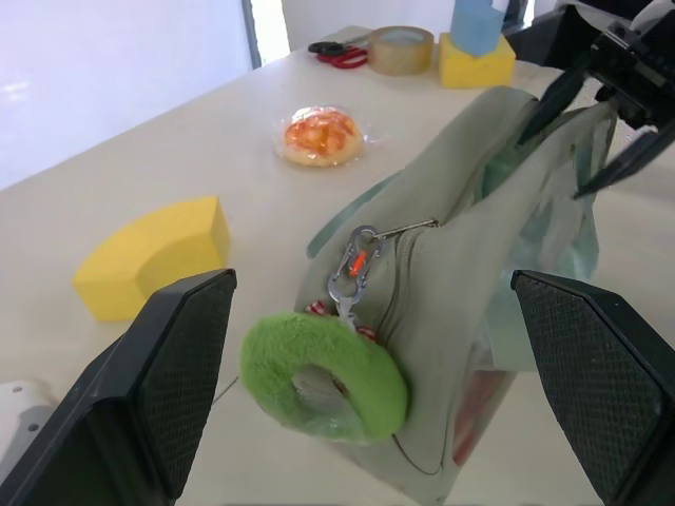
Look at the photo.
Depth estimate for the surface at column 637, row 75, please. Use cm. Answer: 20.5 centimetres
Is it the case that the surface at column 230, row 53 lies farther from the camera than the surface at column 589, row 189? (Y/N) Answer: Y
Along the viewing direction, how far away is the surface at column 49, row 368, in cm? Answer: 31.2 centimetres
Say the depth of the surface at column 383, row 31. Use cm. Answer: 71.9 centimetres
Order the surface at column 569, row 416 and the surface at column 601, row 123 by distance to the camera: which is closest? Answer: the surface at column 569, row 416
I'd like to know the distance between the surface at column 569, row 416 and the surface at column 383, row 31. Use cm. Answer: 76.8 centimetres
